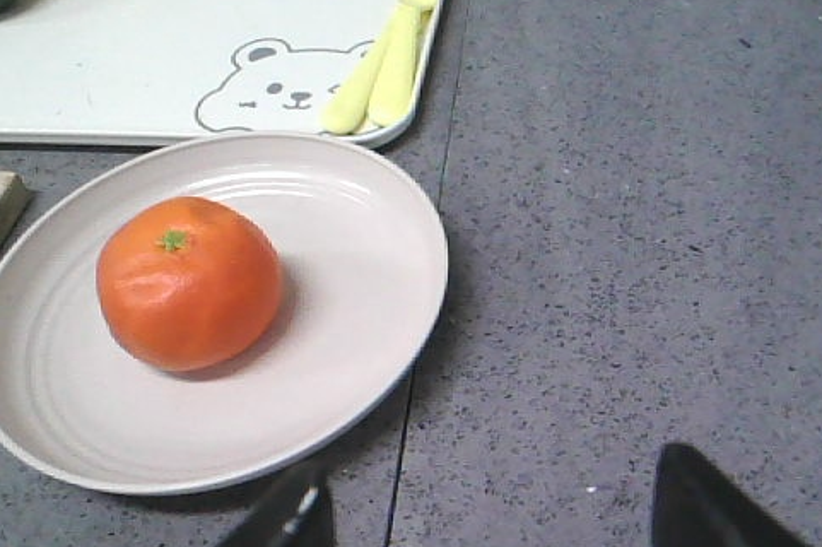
[request] Set the gripper width for the orange located at column 188, row 282: how wide is it in cm? Digits only.
[reply] 7.0
[request] Distance of the plate located at column 356, row 289 relative to the orange located at column 188, row 282 in cm? Digits only.
[reply] 7.3
